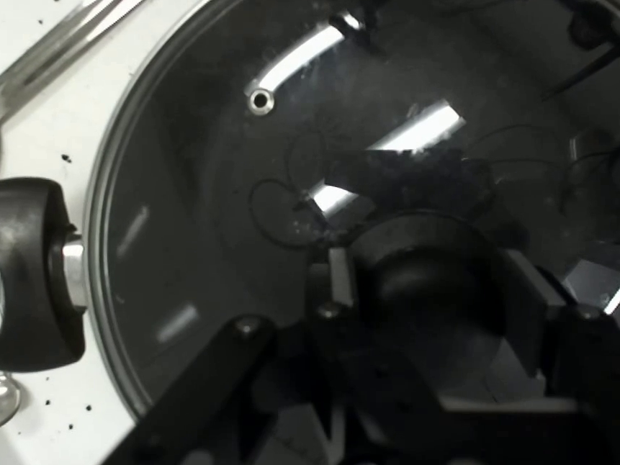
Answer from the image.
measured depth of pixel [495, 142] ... 0.21 m.
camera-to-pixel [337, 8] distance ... 0.20 m.
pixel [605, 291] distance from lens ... 0.22 m.
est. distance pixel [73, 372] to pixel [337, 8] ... 0.28 m.
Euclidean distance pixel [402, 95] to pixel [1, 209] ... 0.16 m.
